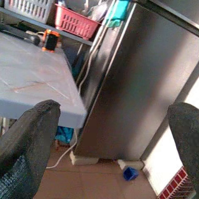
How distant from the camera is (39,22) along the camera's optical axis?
3.018ft

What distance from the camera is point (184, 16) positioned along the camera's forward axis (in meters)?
0.893

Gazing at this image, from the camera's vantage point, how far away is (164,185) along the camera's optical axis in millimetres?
1187

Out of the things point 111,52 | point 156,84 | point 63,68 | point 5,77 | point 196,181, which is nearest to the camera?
point 196,181

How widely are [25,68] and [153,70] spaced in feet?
2.456

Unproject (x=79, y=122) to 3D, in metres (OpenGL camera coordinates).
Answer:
(-0.046, -0.051, -0.382)

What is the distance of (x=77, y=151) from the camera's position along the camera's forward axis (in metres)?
1.130

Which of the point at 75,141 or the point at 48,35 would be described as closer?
the point at 48,35

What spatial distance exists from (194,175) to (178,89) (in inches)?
45.41

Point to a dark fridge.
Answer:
(146, 83)

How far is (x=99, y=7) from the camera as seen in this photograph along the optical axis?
100.5 centimetres

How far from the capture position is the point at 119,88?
3.240 feet

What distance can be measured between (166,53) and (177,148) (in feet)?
3.228

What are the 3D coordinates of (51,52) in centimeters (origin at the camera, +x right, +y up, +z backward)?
(-22.4, 22.1, -77.9)

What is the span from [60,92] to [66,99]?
3.1 centimetres

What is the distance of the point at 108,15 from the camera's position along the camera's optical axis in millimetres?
982

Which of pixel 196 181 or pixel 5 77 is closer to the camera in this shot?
pixel 196 181

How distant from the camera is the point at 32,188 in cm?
6.8
